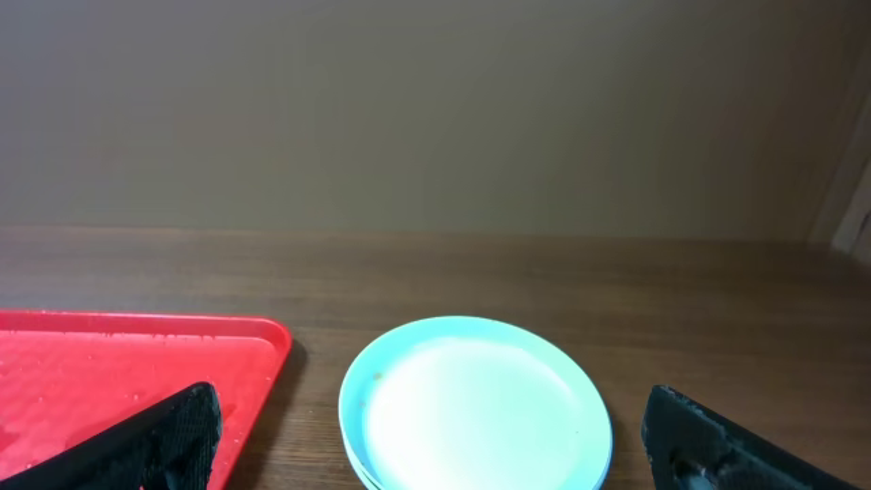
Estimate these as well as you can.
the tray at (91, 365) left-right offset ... 29.0 cm left.
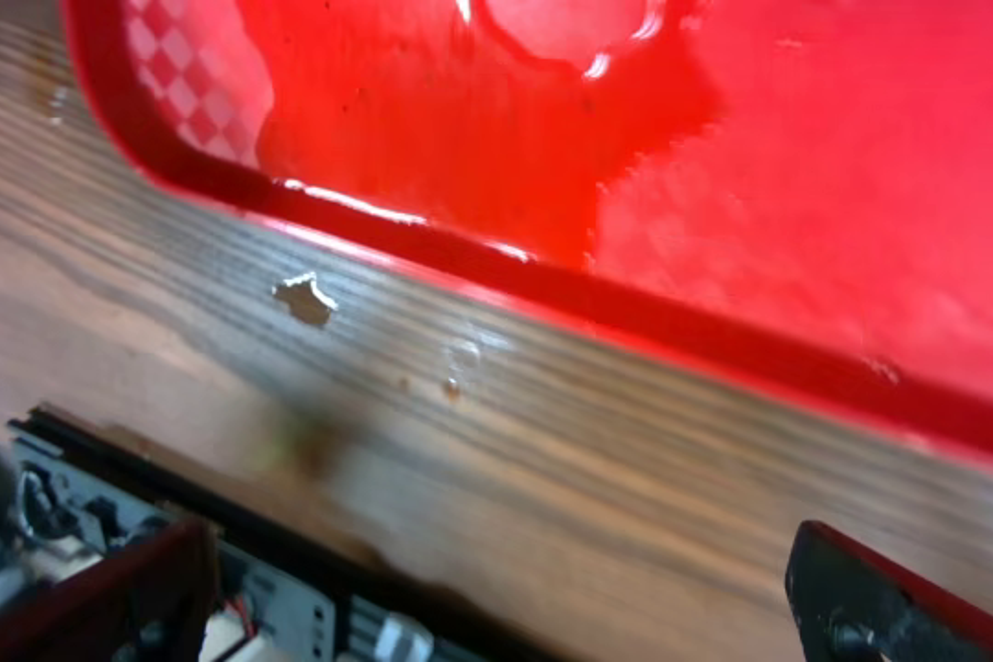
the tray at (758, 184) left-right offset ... 7.6 cm right.
